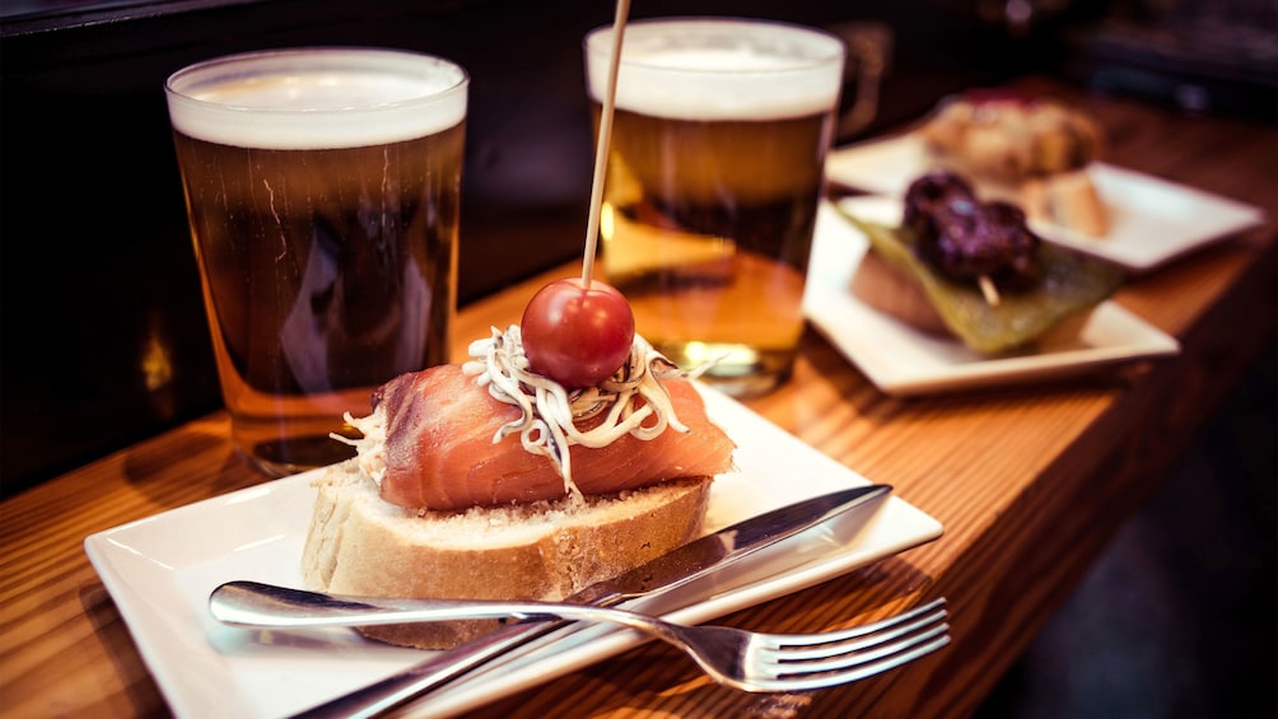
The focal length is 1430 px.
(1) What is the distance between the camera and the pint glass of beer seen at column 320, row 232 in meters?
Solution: 0.38 metres.
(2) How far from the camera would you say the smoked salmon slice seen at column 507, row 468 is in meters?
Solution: 0.35 metres.
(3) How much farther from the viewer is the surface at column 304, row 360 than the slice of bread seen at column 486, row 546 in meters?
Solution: 0.06 metres.
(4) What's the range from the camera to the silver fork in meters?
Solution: 0.33 metres.
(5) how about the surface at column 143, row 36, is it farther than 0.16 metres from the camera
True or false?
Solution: True.
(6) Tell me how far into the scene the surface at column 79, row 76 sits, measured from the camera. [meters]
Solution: 0.39 metres.
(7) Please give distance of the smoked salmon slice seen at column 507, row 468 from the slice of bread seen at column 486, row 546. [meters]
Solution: 0.02 metres.
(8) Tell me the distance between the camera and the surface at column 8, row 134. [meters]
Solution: 0.38 metres.
